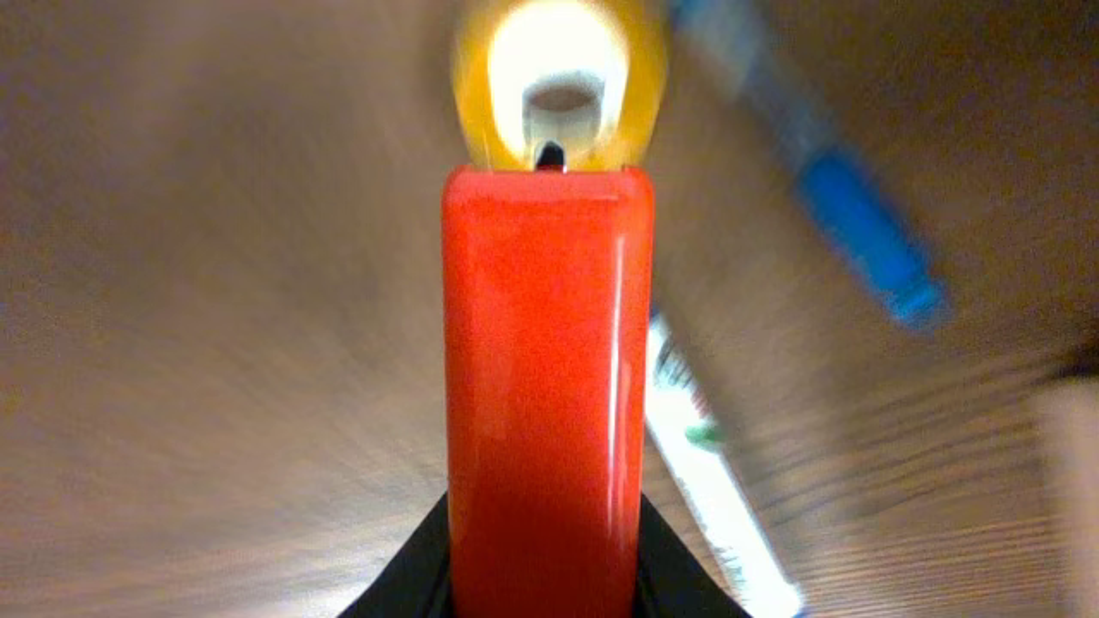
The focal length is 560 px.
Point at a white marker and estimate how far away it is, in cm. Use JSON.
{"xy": [713, 464], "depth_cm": 15.7}
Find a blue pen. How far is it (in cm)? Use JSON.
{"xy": [859, 225], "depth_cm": 15.2}
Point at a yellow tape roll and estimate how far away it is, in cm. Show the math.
Pixel: (639, 86)
Edges: (452, 85), (663, 85)
Span in the image = 663 - 452 = 211 px
True span: about 5.8 cm
Depth = focal length * true span / span in the image = 560 * 5.8 / 211 = 15.4 cm
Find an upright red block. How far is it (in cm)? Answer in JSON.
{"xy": [546, 345], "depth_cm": 5.7}
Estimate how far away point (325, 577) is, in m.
0.19
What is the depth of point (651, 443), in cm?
17.3
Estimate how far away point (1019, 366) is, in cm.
15.9
